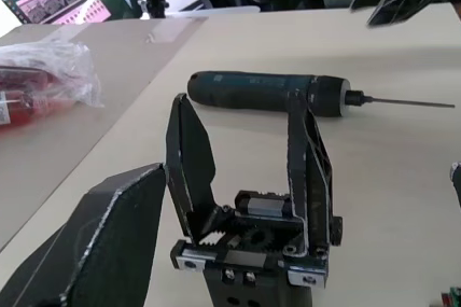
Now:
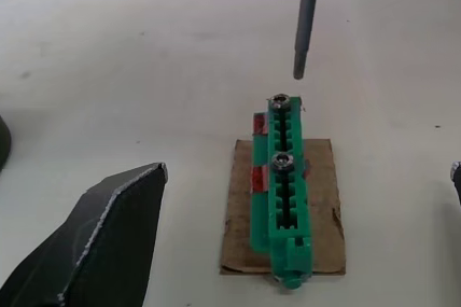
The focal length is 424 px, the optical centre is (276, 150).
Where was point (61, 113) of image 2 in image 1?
[334, 283]
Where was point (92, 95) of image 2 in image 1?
[345, 272]
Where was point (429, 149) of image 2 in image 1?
out of view
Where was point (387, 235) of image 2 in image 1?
out of view
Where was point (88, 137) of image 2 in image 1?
[353, 298]
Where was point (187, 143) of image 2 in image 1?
[405, 305]
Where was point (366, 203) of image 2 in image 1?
out of view
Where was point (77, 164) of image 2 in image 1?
out of view
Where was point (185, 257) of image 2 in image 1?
out of view
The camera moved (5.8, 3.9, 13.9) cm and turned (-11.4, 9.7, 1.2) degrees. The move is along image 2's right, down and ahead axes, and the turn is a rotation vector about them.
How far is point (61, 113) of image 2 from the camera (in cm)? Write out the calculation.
Match in image 1: (334, 283)
Lens distortion: small
Without the rotation = (334, 283) rotated by (11.4, -9.7, -1.2) degrees = (263, 193)
Disparity in x = 263 - 61 = 202 px
Pixels from centre = 263 - 276 = -13 px
Depth = (focal length × move right - pixels from centre × move ahead) / disparity = (424 × 5.8 - (-13) × 13.9) / 202 = (2459.2 - (-180.7)) / 202 = 2639.9 / 202 = 13.1 cm
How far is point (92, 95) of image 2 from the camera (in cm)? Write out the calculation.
Match in image 1: (345, 272)
Lens distortion: small
Without the rotation = (345, 272) rotated by (11.4, -9.7, -1.2) degrees = (273, 183)
Disparity in x = 273 - 92 = 181 px
Pixels from centre = 273 - 276 = -3 px
Depth = (focal length × move right - pixels from centre × move ahead) / disparity = (424 × 5.8 - (-3) × 13.9) / 181 = (2459.2 - (-41.7)) / 181 = 2500.9 / 181 = 13.8 cm
